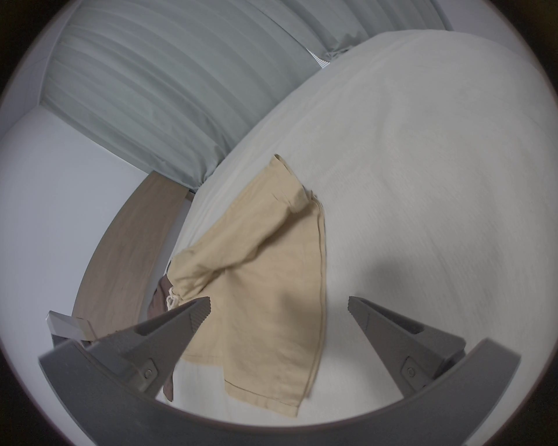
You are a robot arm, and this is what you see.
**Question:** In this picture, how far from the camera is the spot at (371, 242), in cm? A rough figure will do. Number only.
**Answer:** 12

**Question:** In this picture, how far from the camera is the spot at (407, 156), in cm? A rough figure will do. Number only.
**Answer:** 12

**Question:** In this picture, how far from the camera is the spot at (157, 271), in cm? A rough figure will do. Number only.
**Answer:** 78

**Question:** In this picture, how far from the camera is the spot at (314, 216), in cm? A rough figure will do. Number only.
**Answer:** 18

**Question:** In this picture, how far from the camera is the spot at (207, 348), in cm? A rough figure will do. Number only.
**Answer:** 21

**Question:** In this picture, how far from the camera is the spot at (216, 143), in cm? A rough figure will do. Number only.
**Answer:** 102

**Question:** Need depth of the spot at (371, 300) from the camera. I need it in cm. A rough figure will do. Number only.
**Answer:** 10

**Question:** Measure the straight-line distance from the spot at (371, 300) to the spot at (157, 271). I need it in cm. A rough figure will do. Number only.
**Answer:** 112

